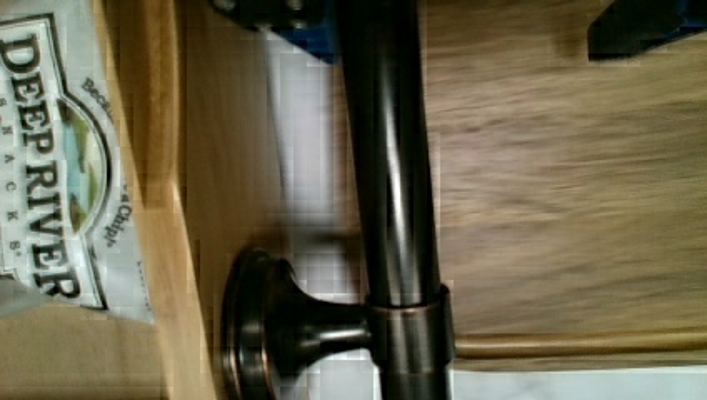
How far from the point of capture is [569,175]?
20.7cm

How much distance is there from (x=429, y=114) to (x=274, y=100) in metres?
0.069

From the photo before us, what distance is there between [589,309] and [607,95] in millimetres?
88

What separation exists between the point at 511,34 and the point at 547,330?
12.4cm

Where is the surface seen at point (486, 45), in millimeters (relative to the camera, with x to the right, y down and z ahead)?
(49, -58, 202)

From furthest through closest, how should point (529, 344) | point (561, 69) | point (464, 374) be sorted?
point (464, 374) > point (529, 344) > point (561, 69)

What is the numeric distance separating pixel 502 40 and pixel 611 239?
0.300 feet

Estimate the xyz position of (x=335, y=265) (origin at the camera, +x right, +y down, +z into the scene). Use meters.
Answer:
(-0.012, 0.033, 0.237)

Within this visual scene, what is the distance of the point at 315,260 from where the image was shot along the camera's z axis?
238 mm

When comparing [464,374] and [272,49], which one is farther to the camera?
[464,374]

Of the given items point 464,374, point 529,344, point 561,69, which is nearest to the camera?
point 561,69

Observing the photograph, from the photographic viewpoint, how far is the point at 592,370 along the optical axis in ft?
0.777

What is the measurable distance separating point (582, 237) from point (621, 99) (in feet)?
0.186

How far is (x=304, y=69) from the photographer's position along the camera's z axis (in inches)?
8.74

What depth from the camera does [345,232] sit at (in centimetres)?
23.3

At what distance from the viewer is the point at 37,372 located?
245mm

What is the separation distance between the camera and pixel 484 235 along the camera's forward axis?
215mm

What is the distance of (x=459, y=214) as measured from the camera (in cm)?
21.5

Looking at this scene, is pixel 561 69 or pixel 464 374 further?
pixel 464 374

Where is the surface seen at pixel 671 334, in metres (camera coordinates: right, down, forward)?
(0.129, 0.058, 0.215)

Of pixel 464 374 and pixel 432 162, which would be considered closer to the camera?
pixel 432 162

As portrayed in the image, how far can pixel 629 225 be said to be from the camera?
20.8 centimetres

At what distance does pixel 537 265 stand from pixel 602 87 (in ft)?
0.248
